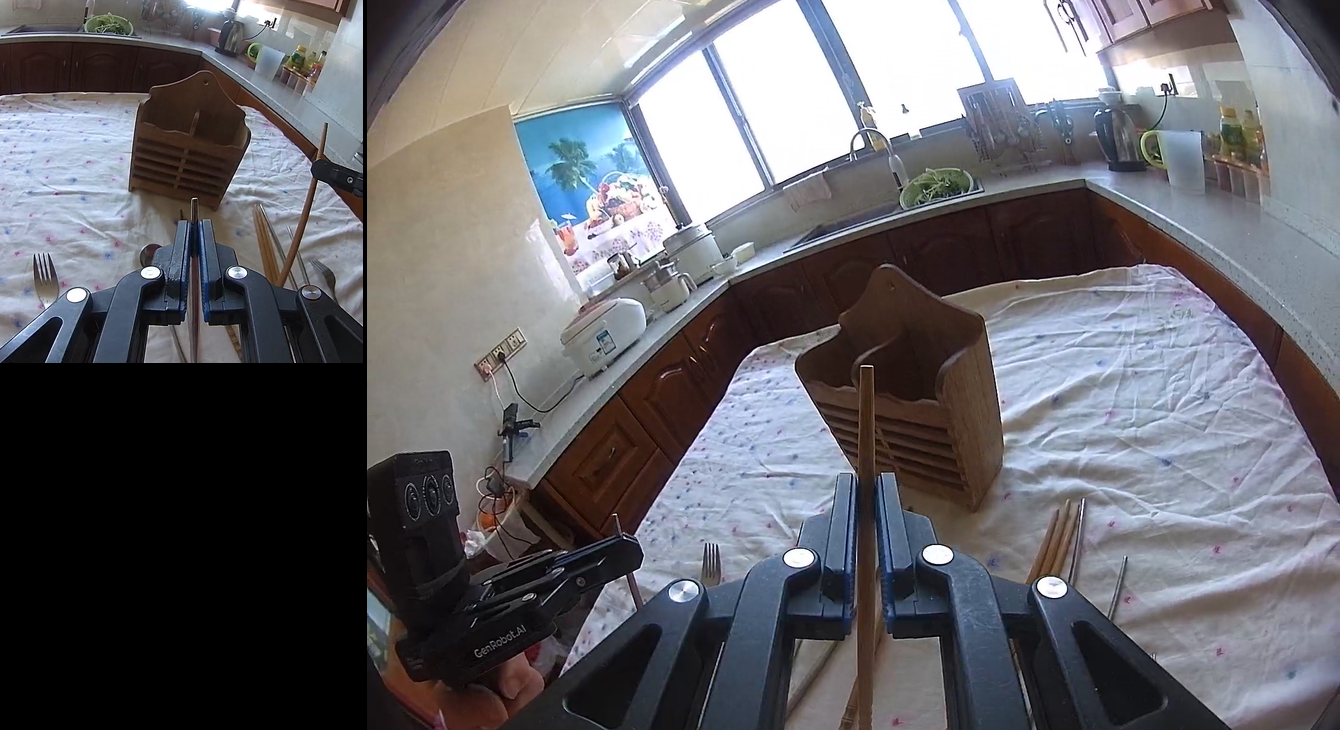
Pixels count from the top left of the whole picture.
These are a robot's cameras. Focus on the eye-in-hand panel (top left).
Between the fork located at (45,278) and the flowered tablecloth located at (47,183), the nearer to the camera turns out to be the fork.
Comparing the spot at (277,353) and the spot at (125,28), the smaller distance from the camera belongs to the spot at (277,353).
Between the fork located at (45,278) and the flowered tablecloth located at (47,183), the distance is 15.5 cm.
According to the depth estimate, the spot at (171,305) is 6.7 cm from the camera.
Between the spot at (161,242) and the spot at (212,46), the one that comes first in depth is the spot at (161,242).
